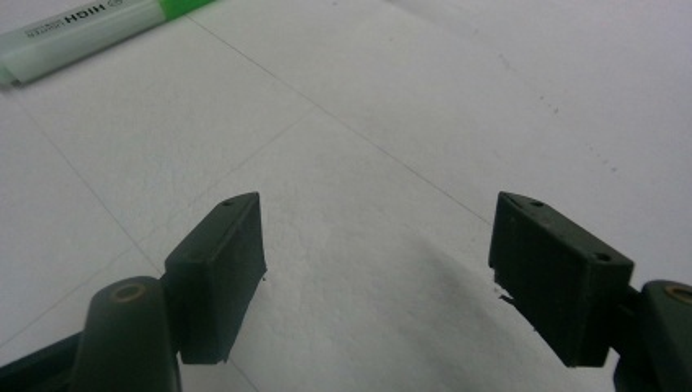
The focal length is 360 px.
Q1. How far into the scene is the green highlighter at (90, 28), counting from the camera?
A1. It's about 17.3 cm away.

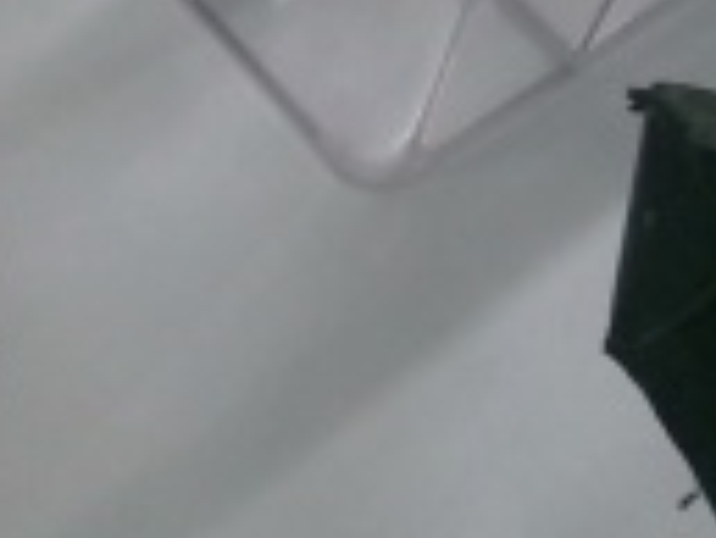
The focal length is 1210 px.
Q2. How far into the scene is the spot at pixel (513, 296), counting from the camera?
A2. It's about 17.7 cm away.

